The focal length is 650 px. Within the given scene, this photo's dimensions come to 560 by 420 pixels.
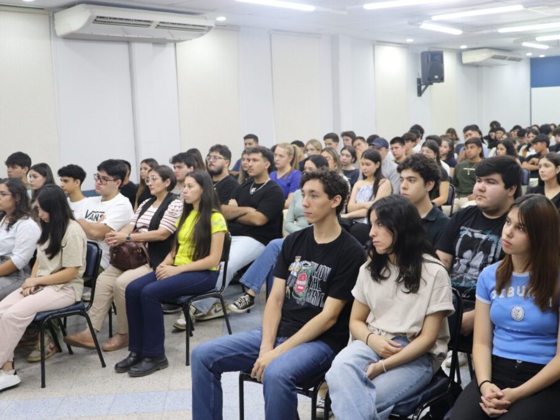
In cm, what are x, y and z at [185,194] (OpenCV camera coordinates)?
(-59, -10, 409)

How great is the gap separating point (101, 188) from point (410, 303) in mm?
3094

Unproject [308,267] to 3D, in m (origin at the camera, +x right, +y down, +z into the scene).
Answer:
(0.13, 0.25, 2.85)

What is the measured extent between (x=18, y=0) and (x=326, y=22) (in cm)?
430

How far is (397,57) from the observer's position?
41.2 feet

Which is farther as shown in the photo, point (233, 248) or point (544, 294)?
point (233, 248)

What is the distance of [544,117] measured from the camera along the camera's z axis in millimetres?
17463

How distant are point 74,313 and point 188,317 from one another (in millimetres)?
685

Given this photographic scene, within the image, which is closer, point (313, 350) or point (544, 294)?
point (544, 294)

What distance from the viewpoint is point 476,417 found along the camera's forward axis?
7.16 ft

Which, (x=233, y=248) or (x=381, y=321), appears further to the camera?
(x=233, y=248)

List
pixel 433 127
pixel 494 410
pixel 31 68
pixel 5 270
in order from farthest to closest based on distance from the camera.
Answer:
pixel 433 127
pixel 31 68
pixel 5 270
pixel 494 410

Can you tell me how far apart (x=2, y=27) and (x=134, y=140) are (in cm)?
201

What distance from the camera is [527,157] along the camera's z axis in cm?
873

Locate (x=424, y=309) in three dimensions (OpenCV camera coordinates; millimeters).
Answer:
(546, 377, 2436)

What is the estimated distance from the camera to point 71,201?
511cm

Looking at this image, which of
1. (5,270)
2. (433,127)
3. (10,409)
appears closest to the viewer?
(10,409)

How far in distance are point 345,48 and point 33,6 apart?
5501 mm

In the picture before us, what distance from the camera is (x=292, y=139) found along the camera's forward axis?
34.1ft

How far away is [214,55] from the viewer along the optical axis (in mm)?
8990

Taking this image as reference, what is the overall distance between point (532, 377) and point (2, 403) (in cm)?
289

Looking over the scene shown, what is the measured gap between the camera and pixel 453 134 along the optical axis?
468 inches

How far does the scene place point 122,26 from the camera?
7.32 meters
